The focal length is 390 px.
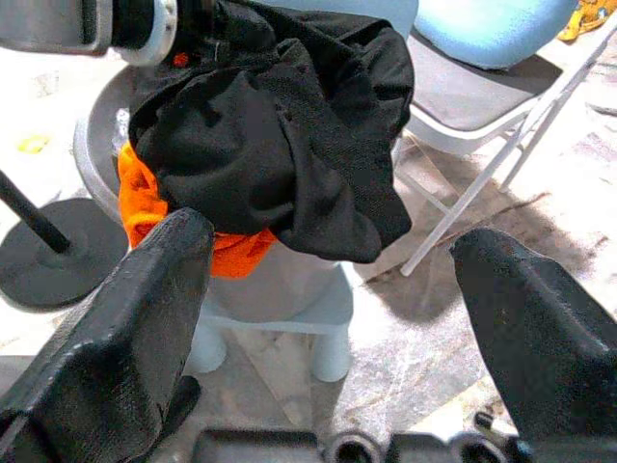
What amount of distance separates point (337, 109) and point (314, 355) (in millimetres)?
536

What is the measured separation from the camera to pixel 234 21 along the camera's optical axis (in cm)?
28.1

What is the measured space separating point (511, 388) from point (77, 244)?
1.04m

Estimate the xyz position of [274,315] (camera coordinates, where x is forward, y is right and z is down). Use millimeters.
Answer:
(559, -46, 124)

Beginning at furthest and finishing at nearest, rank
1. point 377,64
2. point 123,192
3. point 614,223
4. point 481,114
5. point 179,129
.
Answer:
1. point 614,223
2. point 481,114
3. point 377,64
4. point 123,192
5. point 179,129

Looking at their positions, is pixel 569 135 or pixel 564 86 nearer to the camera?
pixel 564 86

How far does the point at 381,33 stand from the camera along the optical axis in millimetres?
444

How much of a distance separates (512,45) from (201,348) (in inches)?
30.85

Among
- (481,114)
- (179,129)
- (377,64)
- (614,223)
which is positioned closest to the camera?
(179,129)

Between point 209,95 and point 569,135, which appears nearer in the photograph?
point 209,95

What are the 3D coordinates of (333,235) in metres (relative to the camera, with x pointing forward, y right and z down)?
(0.300, 0.020, 0.005)

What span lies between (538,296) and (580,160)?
1362 millimetres

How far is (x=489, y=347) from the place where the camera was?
0.288 feet

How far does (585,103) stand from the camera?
129.6 centimetres

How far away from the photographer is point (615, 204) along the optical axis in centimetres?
108.6

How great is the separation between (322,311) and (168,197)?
359 millimetres

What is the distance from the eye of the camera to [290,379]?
0.81 metres

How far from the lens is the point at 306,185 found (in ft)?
0.93

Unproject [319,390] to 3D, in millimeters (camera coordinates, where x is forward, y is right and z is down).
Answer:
(801, 26, 328)

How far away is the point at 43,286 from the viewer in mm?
881

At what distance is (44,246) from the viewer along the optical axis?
930 millimetres

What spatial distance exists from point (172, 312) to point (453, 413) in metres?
0.85

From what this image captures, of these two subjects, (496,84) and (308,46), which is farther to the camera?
(496,84)
